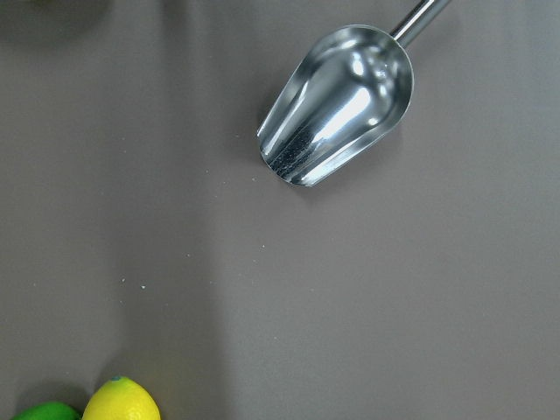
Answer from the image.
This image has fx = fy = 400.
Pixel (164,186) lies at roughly 0.378 meters from the camera.
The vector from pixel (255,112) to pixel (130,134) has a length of 0.117 meters.
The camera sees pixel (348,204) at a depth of 0.380 meters.
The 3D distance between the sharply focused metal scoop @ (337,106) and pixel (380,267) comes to 0.154 meters.
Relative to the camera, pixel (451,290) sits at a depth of 0.383 meters.
